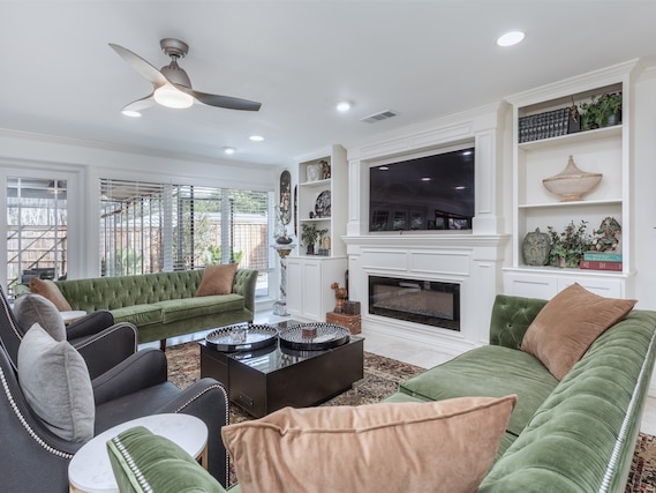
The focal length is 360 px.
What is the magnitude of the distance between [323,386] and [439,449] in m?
2.01

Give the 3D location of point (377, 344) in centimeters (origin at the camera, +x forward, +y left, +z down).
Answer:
(399, -55, 108)

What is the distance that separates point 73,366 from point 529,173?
144 inches

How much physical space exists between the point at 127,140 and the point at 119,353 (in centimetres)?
310

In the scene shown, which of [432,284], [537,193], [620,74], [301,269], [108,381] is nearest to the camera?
[108,381]

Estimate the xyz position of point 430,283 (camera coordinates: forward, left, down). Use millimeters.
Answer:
(3968, -1133, 407)

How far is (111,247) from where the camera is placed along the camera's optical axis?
4728 mm

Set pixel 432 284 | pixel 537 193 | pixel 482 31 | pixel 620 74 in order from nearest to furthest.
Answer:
pixel 482 31, pixel 620 74, pixel 537 193, pixel 432 284

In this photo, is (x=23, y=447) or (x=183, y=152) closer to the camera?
(x=23, y=447)

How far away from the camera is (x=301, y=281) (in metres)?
5.06

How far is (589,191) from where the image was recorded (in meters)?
3.00

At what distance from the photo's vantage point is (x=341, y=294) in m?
4.70

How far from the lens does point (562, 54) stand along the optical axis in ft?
7.97

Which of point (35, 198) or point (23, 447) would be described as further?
point (35, 198)

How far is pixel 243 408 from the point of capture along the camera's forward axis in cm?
236

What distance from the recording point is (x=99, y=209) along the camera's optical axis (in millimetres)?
4596

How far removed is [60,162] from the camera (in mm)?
4332

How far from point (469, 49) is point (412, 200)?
1947 millimetres

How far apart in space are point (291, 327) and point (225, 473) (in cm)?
149

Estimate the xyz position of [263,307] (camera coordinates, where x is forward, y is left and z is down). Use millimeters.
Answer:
(6044, 1070, 1017)

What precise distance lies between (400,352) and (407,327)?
48cm

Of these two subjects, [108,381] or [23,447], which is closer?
[23,447]

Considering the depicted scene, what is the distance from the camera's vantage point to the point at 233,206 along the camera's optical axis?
19.1 ft
